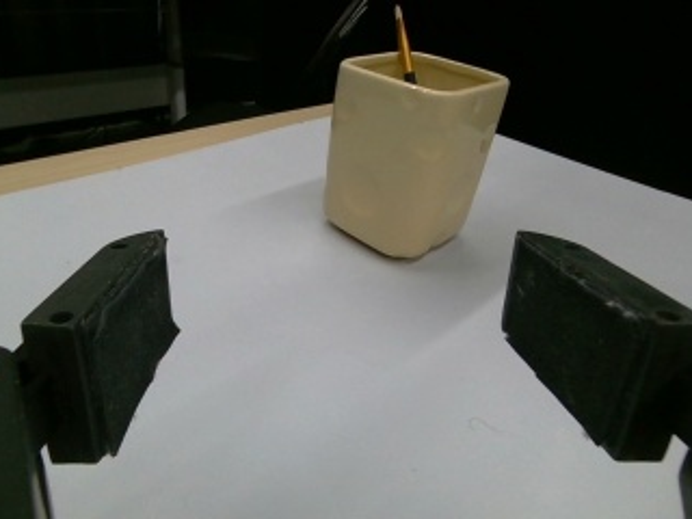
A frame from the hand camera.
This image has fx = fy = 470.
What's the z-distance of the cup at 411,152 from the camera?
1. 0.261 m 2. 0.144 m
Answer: 1
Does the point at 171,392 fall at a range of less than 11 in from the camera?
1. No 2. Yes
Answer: 2
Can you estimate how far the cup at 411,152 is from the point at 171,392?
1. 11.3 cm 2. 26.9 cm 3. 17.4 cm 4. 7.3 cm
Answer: 3
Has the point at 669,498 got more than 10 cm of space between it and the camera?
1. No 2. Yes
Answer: 2
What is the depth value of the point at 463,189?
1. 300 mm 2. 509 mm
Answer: 1
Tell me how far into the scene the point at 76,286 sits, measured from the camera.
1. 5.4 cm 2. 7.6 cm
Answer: 2
